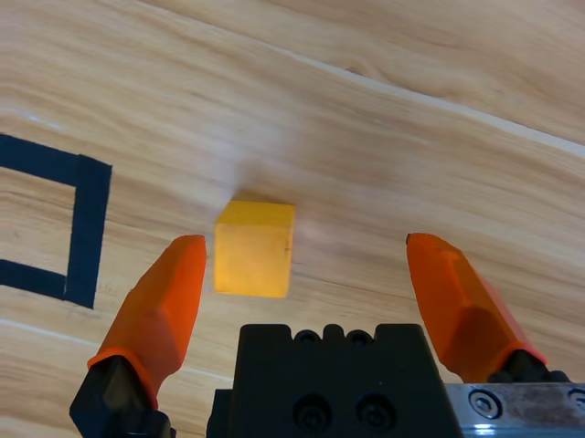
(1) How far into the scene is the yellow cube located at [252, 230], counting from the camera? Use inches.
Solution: 7.0
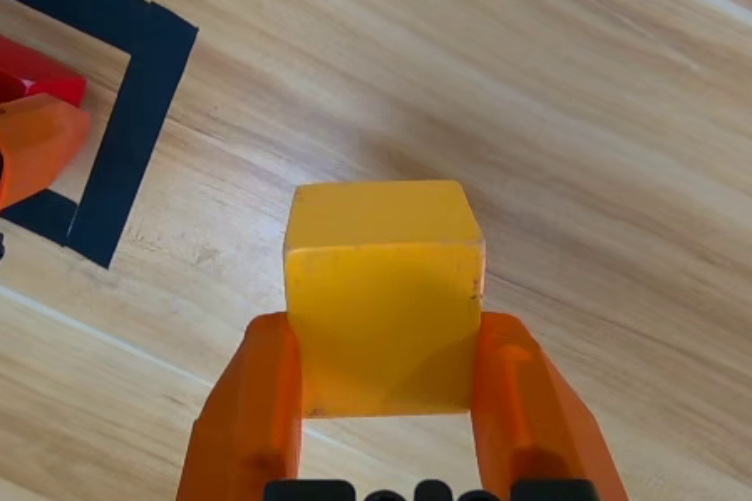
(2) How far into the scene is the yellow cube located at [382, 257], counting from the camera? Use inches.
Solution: 5.0
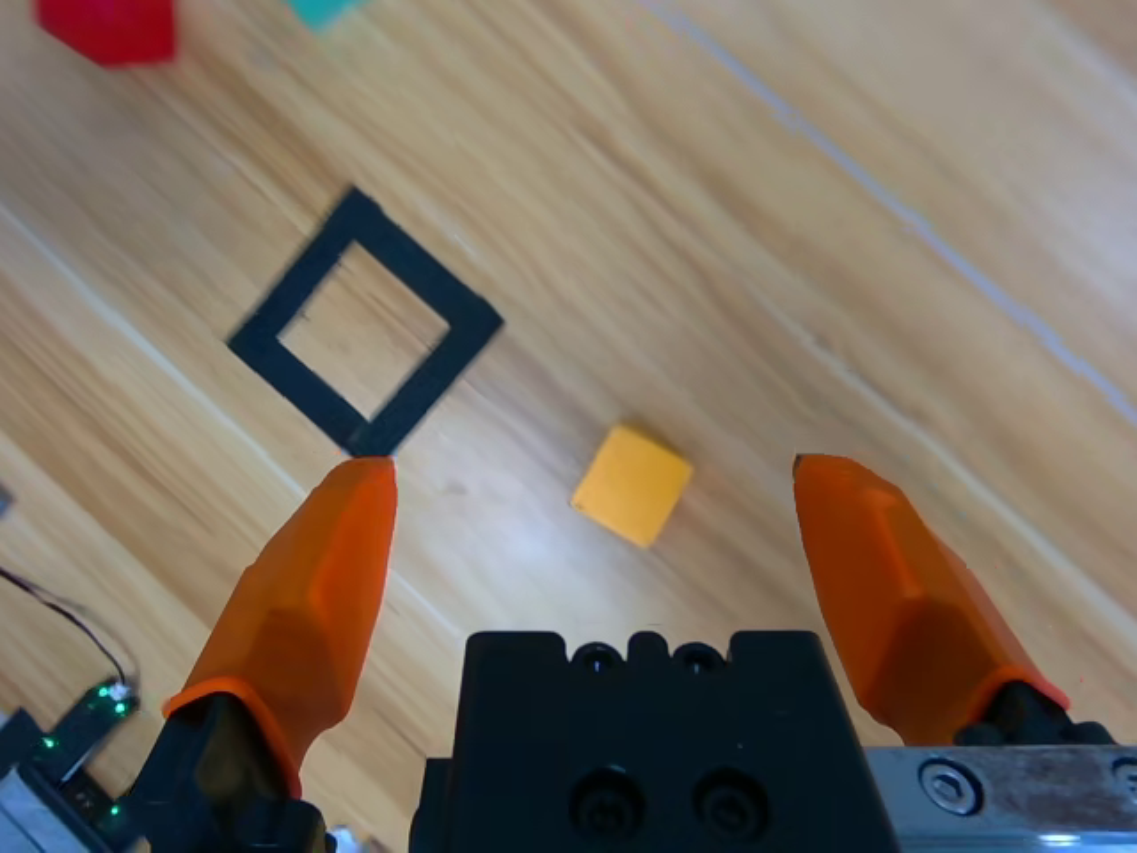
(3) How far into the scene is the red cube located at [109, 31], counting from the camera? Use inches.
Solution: 12.4
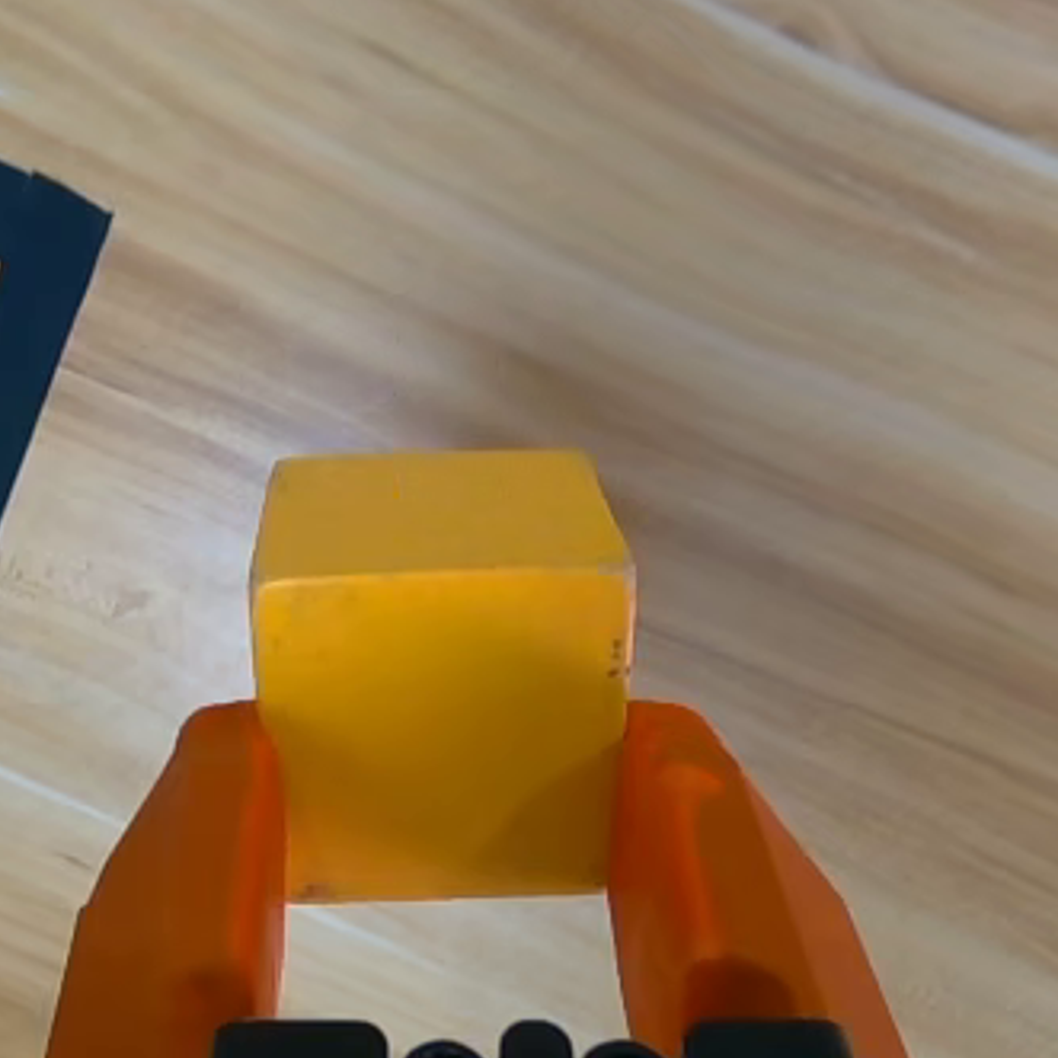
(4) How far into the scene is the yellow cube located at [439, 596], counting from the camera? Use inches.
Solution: 5.1
